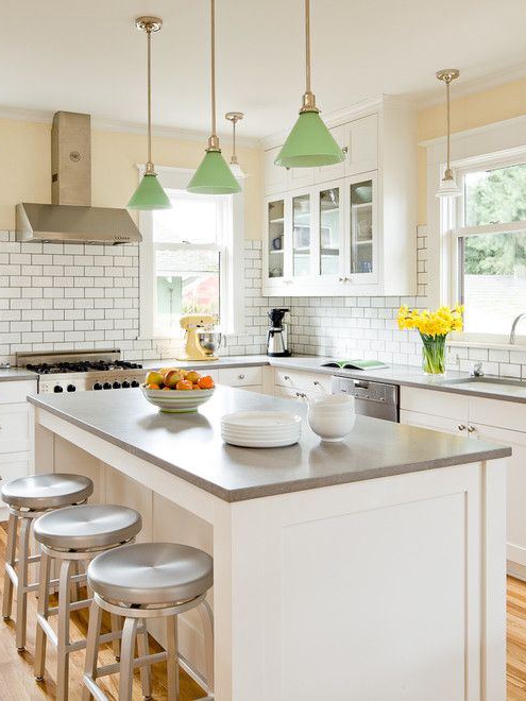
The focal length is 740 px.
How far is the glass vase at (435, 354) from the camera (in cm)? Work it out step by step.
Edge pixels: (433, 335), (431, 374)
True size ≈ 24.7 cm
Size in pixels = √((433 - 431)² + (374 - 335)²) = 39 px
Depth = focal length × true size / size in pixels = 740 × 24.7 / 39 = 468.7 cm
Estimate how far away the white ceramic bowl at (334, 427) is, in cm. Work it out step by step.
Edge pixels: (308, 423), (355, 423)
True size ≈ 15.0 cm
Size in pixels = 355 - 308 = 47 px
Depth = focal length × true size / size in pixels = 740 × 15.0 / 47 = 236.2 cm
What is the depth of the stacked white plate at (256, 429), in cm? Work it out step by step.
Edge pixels: (221, 429), (301, 429)
True size ≈ 25.3 cm
Size in pixels = 301 - 221 = 80 px
Depth = focal length × true size / size in pixels = 740 × 25.3 / 80 = 234.0 cm
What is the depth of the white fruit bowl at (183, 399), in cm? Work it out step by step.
Edge pixels: (142, 391), (214, 392)
True size ≈ 29.8 cm
Size in pixels = √((214 - 142)² + (392 - 391)²) = 72 px
Depth = focal length × true size / size in pixels = 740 × 29.8 / 72 = 306.3 cm
